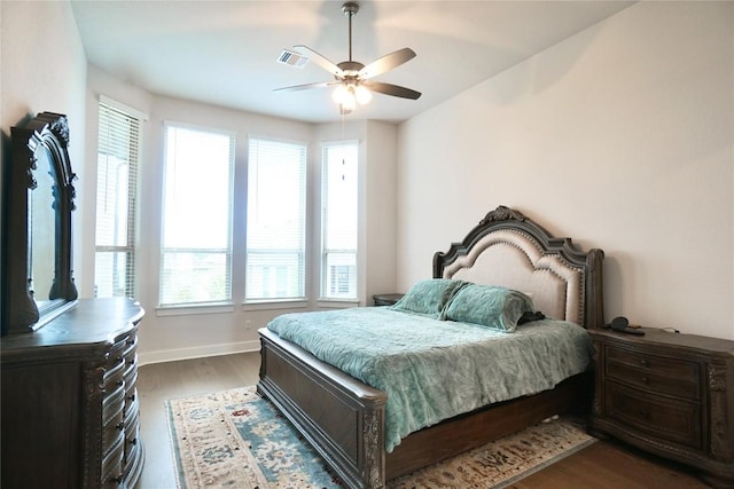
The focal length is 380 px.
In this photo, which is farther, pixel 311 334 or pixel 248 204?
pixel 248 204

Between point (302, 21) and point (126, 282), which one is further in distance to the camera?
point (126, 282)

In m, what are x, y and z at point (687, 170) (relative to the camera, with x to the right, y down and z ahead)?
(2.23, -0.52, 2.62)

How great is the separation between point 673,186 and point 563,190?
834 millimetres

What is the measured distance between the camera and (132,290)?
4.37m

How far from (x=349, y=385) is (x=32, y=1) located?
8.92 ft

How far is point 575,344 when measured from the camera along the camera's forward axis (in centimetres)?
284

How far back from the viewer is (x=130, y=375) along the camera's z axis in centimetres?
213

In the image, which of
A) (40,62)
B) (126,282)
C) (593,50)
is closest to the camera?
(40,62)

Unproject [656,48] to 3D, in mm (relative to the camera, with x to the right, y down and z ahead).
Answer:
(2147, -1454, 2781)

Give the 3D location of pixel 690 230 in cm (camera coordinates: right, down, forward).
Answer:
(224, -9, 259)

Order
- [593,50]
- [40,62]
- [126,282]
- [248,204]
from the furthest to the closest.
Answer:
[248,204]
[126,282]
[593,50]
[40,62]

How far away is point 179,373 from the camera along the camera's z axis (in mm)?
4020

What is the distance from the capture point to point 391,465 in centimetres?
200

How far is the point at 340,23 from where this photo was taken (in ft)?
10.1

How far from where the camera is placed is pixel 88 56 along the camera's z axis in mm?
3619

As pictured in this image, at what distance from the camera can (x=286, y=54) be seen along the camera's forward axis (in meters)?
3.43

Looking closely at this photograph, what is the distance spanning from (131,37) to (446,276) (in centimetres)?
389

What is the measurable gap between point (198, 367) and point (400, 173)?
3642 mm

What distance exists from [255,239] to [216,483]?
3.42 meters

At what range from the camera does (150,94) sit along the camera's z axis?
4.48m

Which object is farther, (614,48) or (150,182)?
(150,182)

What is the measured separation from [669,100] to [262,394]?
4003 millimetres
